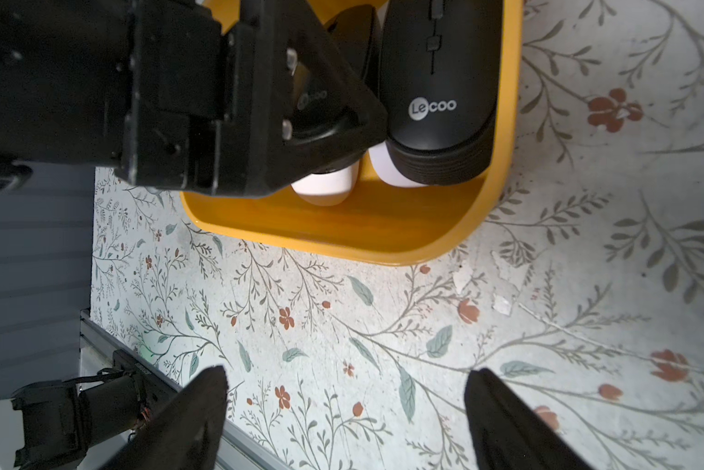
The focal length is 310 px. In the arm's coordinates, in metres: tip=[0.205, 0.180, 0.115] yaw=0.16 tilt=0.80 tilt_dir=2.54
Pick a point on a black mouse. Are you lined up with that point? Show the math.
Black mouse: pixel (440, 43)
Where the gripper would land if lowered straight down: (461, 310)
Error right in the image ≈ 0.010 m (measured parallel to the ground, though from here the point appears left of the landing spot)
Error up in the image ≈ 0.122 m
Image right, in the arm's axes = (cos(yaw), sin(yaw)) = (cos(0.16), sin(0.16)) = (0.987, 0.159)
Image up, in the arm's axes = (-sin(yaw), cos(yaw)) = (-0.159, 0.987)
Move = error right × image right + error up × image up = 0.010 × (0.987, 0.159) + 0.122 × (-0.159, 0.987) = (-0.010, 0.122) m
Target = tip + move = (0.205, 0.180) + (-0.010, 0.122) = (0.195, 0.302) m
Distance to move = √((-0.010)² + 0.122²) = 0.122 m
Lined up (within 0.02 m)? 0.122 ≥ 0.02, so no
